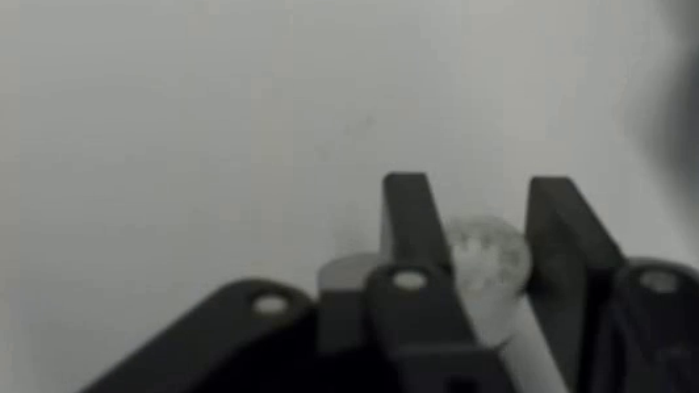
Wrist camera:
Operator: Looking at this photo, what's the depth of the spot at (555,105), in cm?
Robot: 23.3
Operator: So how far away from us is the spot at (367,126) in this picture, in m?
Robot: 0.232
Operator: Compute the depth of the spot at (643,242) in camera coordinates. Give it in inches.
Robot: 9.6
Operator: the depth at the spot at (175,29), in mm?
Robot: 224
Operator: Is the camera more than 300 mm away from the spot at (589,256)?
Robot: no
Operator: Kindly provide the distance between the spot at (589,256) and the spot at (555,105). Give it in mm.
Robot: 99
